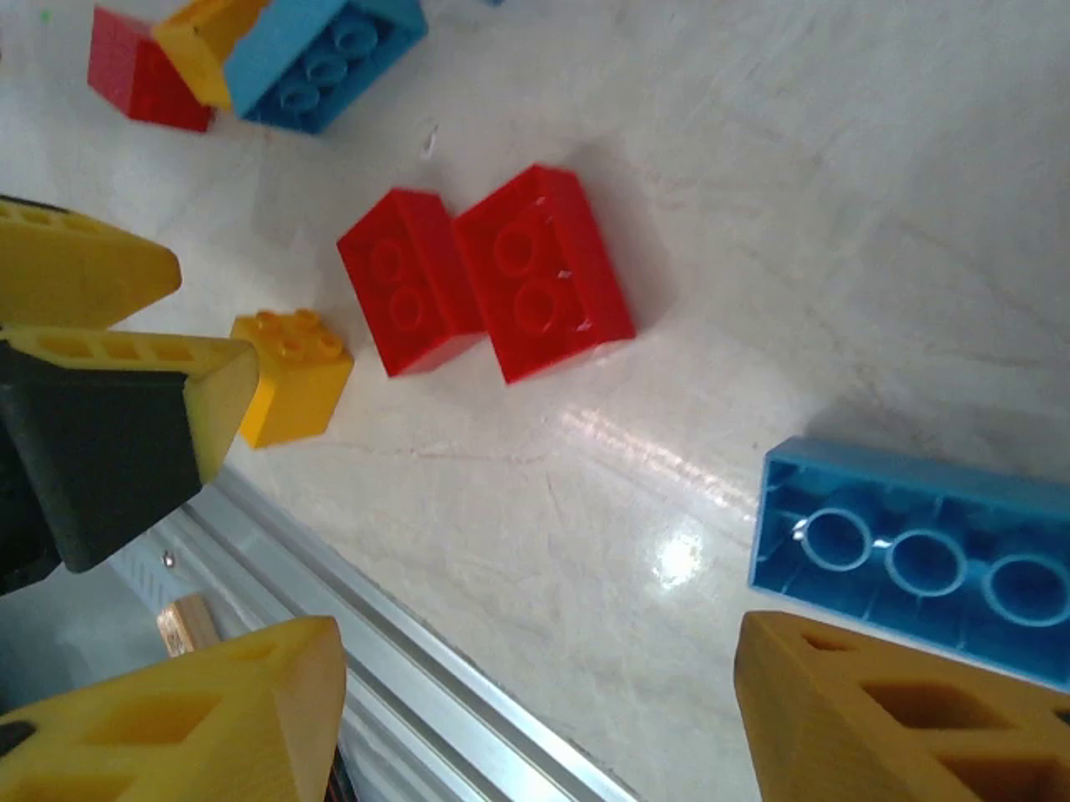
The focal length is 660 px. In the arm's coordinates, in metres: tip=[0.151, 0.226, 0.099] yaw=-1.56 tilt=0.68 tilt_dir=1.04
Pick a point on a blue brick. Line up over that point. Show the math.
Blue brick: pixel (912, 552)
Where the gripper would land: (740, 502)
Gap right in the image ≈ 0.040 m
Gap up in the image ≈ 0.001 m
Image right, in the arm's axes = (cos(yaw), sin(yaw)) = (cos(-1.56), sin(-1.56)) = (0.011, -1.000)
Image up, in the arm's axes = (-sin(yaw), cos(yaw)) = (1.000, 0.011)
Move = gap right × image right + gap up × image up = 0.040 × (0.011, -1.000) + 0.001 × (1.000, 0.011) = (0.001, -0.040) m
New position = tip + move = (0.151, 0.226) + (0.001, -0.040) = (0.152, 0.186) m
Length of the move = √(0.001² + (-0.040)²) = 0.040 m
Already lined up (within 0.02 m)? 0.040 ≥ 0.02, so no
